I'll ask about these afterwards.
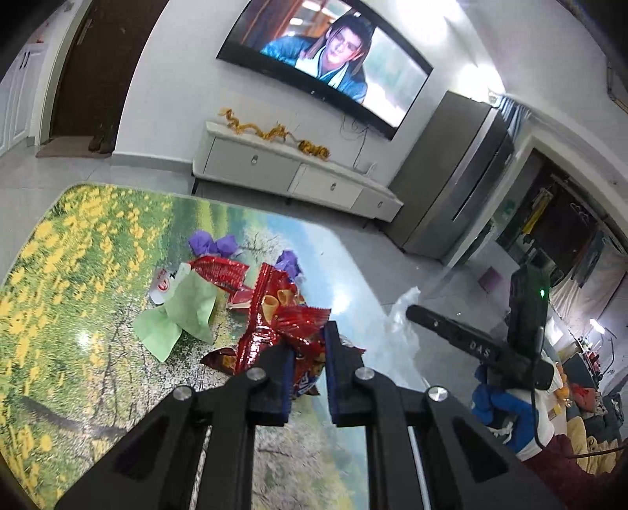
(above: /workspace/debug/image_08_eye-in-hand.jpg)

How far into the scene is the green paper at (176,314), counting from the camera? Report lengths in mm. 186
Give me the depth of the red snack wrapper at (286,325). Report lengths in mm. 118
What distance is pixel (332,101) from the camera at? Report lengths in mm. 1408
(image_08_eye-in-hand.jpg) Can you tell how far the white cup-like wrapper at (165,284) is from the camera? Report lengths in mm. 230
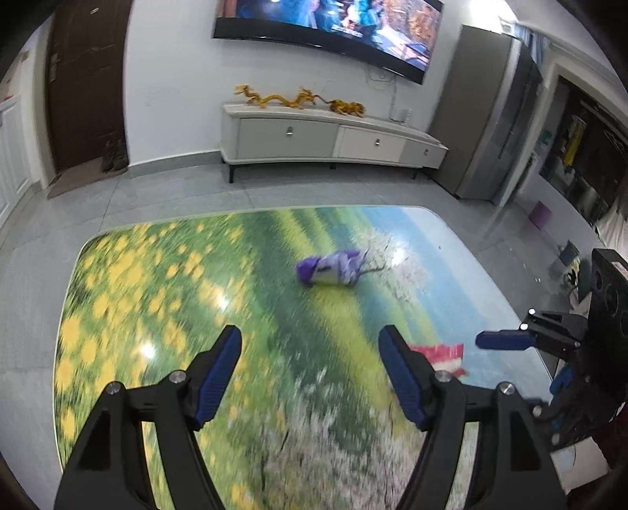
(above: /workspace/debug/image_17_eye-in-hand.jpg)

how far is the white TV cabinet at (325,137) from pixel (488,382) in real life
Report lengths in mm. 1378
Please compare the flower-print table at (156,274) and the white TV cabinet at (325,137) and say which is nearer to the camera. flower-print table
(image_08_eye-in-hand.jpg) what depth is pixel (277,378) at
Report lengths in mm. 82
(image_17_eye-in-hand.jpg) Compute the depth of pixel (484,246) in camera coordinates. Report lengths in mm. 1353
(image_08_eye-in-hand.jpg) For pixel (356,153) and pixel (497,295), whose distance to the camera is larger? pixel (497,295)
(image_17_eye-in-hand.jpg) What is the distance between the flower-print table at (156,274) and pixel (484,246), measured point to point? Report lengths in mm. 1785
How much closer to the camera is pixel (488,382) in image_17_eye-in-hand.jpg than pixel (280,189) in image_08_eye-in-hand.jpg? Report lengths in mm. 1348
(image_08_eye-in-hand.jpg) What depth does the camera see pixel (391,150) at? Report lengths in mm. 1998
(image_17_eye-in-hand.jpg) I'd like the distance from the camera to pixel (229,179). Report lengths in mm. 1236
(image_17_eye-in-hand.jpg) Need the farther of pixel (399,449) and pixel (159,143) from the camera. pixel (159,143)
